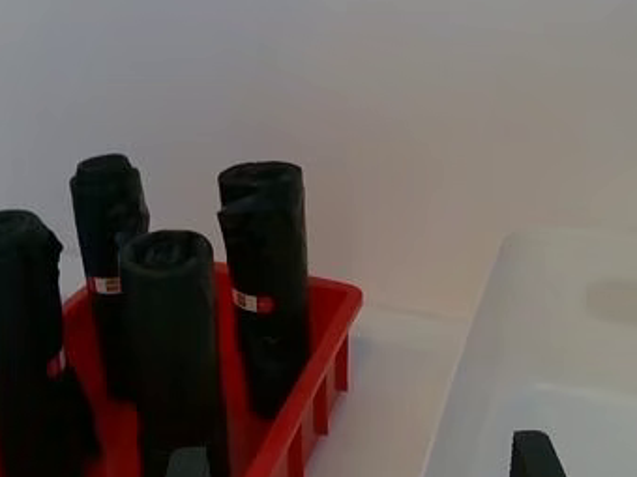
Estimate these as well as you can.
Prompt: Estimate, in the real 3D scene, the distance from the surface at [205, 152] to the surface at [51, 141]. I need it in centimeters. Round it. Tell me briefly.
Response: I'd say 15 cm.

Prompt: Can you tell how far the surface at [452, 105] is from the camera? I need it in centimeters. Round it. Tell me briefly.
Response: It's roughly 51 cm from the lens.

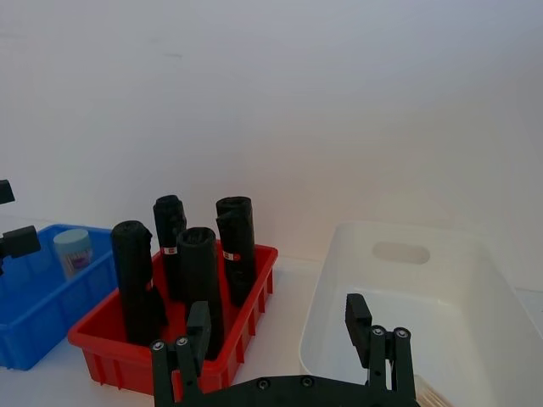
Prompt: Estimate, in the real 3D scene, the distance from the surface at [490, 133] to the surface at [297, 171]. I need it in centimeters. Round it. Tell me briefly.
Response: I'd say 28 cm.

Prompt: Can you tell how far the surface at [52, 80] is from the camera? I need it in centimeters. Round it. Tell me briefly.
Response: It's roughly 63 cm from the lens.

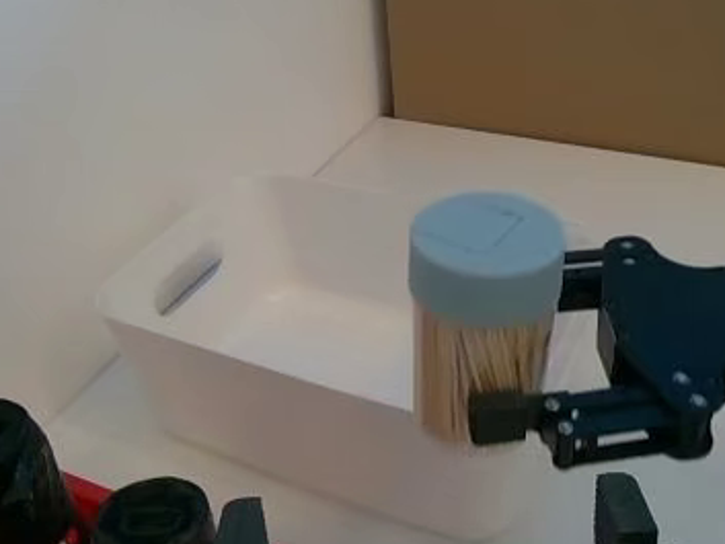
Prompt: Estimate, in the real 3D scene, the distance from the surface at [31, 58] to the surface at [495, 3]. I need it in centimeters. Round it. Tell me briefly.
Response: I'd say 50 cm.

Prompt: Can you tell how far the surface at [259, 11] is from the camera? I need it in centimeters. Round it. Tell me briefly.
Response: It's roughly 74 cm from the lens.

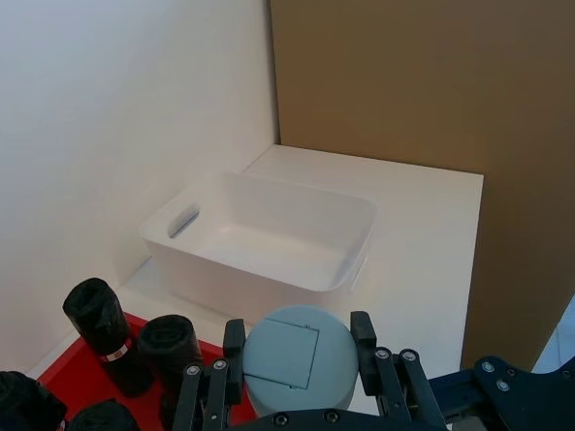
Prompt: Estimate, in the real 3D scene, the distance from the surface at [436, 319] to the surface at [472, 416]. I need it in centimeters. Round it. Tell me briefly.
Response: I'd say 34 cm.

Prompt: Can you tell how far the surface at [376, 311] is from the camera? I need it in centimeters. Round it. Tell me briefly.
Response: It's roughly 53 cm from the lens.

